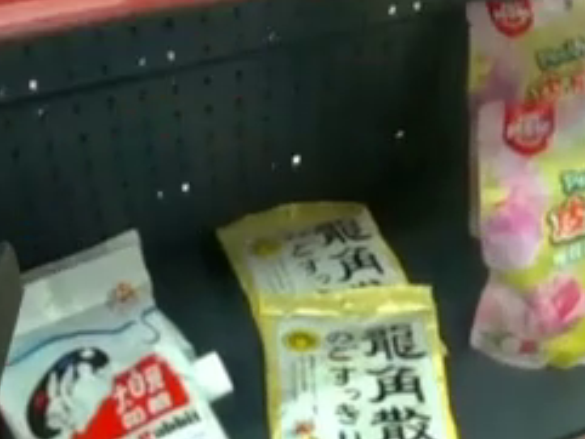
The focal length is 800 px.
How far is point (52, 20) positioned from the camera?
0.638ft

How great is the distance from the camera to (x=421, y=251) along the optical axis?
676 millimetres

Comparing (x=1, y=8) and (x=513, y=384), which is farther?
(x=513, y=384)

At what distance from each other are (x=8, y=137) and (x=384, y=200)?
327mm

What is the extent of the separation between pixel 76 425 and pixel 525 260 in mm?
315

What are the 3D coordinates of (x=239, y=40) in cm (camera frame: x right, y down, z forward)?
(-3.9, -12.6, 58.4)

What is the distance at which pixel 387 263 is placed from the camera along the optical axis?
0.642 meters

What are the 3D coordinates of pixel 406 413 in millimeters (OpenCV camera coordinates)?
(77, 133, 528)

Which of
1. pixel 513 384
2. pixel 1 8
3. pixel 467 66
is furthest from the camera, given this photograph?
pixel 467 66

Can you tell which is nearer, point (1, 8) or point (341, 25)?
point (1, 8)

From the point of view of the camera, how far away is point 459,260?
0.668 metres

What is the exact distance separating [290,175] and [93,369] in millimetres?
248

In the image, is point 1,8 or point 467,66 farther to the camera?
point 467,66

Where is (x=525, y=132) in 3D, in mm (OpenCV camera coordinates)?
(148, -54, 518)

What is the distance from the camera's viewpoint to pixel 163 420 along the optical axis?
1.652 ft

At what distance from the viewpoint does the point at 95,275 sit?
1.867 ft

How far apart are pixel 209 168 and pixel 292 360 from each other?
0.176m

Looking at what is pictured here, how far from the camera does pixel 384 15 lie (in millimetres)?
621

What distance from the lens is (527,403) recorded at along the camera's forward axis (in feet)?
1.862

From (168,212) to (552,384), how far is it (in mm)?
328

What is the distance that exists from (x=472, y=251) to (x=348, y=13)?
222 millimetres

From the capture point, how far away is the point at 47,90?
0.552 metres

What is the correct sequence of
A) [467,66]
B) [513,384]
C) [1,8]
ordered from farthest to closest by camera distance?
[467,66] → [513,384] → [1,8]
